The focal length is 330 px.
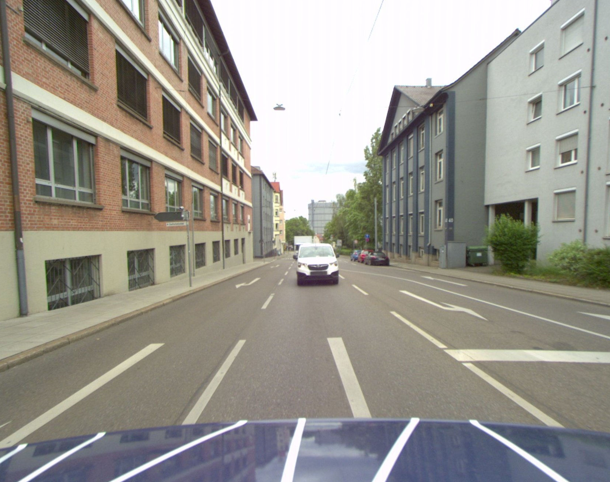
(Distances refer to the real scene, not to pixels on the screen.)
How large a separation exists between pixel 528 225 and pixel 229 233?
21582 mm

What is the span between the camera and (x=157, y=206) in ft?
48.4

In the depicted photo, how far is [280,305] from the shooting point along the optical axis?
9.94m

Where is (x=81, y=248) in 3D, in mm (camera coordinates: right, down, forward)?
(-6472, 225, 9624)

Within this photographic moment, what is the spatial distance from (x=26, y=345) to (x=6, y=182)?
147 inches

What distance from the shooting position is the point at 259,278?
19.5 m

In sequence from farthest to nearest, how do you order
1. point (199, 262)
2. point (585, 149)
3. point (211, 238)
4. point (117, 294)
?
point (211, 238), point (199, 262), point (585, 149), point (117, 294)

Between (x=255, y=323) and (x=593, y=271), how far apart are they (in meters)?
12.5

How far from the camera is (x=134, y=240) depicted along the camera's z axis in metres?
12.7

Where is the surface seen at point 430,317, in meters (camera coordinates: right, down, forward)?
(2.90, 1.79, 7.72)

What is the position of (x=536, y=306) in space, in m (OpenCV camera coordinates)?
(6.74, 1.91, 9.73)

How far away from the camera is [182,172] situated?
58.9 feet

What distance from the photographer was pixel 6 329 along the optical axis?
273 inches

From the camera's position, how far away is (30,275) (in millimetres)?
7801

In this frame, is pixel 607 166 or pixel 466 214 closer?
pixel 607 166

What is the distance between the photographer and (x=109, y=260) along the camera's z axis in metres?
11.0

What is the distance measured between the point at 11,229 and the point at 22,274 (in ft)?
3.39

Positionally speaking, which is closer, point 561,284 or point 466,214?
point 561,284

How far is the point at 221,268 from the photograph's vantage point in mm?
25765

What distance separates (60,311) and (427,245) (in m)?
25.6

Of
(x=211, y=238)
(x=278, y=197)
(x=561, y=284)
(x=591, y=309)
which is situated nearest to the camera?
(x=591, y=309)

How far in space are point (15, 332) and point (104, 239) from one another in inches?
177

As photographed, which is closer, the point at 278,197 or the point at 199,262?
the point at 199,262
